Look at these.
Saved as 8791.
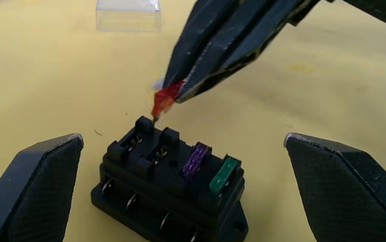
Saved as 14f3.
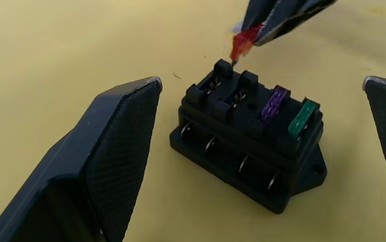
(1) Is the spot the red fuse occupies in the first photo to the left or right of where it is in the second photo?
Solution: left
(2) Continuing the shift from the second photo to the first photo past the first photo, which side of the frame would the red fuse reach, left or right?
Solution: left
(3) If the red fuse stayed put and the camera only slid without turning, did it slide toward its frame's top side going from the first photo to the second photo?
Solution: no
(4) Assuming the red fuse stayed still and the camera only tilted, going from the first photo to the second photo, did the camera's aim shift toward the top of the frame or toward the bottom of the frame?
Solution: toward the bottom of the frame
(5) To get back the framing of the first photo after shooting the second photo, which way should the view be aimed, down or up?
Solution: up
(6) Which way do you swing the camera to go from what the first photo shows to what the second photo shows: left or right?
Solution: left
